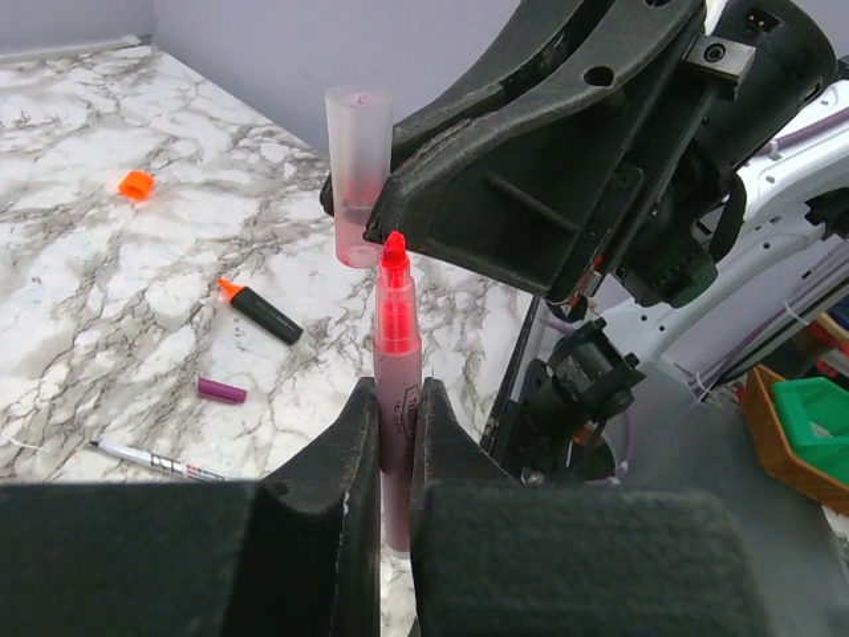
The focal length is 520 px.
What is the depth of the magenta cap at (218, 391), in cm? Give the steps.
Physical size ≈ 4.0 cm
Endpoints: (197, 385), (244, 399)
Apparent size = sqrt((244 - 197)^2 + (399 - 385)^2) = 49 px
Depth = focal length * physical size / apparent size = 520 * 4.0 / 49 = 42.4 cm
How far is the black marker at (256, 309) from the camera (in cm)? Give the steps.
Physical size ≈ 10.0 cm
Endpoints: (219, 281), (297, 339)
Apparent size = sqrt((297 - 219)^2 + (339 - 281)^2) = 97 px
Depth = focal length * physical size / apparent size = 520 * 10.0 / 97 = 53.6 cm
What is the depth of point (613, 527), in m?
0.032
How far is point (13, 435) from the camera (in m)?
0.357
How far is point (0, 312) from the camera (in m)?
0.411
